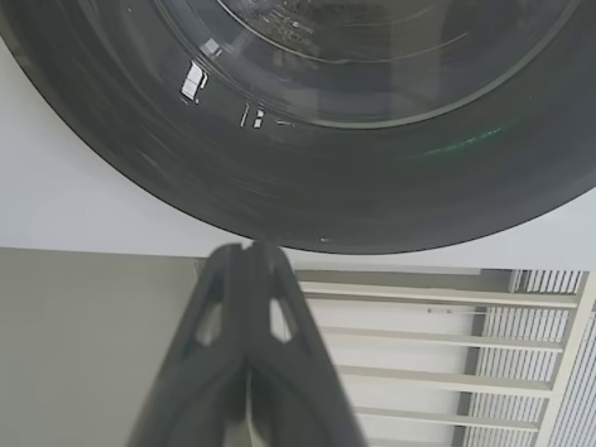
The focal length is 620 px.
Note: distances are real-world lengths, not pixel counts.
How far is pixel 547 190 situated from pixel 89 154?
13.29 inches

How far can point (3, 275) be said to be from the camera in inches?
30.43

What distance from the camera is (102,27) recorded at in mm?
369

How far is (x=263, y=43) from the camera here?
1.383ft

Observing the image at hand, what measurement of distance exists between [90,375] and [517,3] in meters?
0.912

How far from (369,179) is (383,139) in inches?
1.17

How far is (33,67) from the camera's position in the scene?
1.252 feet

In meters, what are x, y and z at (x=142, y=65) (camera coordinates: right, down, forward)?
(-0.102, -0.104, 0.390)

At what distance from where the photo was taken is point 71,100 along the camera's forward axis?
392 millimetres

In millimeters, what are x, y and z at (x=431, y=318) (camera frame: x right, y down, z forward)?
(337, 238, 1616)

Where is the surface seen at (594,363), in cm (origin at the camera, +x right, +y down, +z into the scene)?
(76.9, 35.9, 168.1)

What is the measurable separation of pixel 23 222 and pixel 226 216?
0.694ft

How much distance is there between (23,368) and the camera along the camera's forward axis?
830 mm

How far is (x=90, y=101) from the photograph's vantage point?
1.287ft

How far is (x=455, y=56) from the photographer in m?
0.403

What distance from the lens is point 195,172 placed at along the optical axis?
425 millimetres

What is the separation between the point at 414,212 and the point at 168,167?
0.568ft
